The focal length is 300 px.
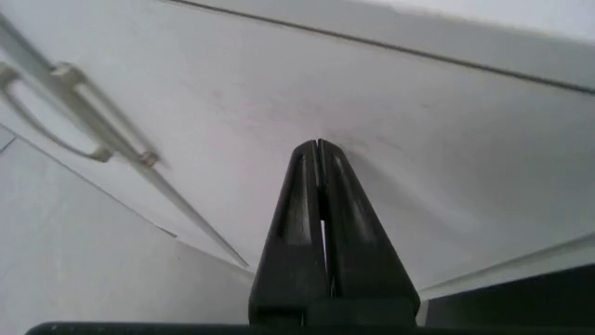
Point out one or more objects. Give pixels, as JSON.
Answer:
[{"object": "handles", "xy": [38, 123]}]

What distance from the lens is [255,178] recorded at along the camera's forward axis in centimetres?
21.4

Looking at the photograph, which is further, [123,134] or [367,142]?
[123,134]

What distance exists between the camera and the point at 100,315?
2.830ft

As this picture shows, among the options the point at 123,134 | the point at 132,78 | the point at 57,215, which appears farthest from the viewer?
the point at 57,215

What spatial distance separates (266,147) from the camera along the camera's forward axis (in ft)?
0.559

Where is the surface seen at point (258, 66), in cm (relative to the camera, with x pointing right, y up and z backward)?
(-1.4, 3.9, -11.9)

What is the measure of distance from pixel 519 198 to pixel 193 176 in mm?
234

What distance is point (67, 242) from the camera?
0.963m

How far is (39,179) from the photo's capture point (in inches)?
42.00

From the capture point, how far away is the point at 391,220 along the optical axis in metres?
0.183

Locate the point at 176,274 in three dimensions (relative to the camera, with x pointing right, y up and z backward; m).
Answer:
(-0.351, -0.319, -0.899)

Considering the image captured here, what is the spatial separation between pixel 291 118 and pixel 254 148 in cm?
4.8

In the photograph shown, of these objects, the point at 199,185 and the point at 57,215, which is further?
the point at 57,215

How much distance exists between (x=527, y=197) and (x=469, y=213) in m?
0.027

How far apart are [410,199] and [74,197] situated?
46.61 inches

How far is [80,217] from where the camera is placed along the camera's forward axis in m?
0.994

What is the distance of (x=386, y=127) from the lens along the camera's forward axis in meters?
0.119
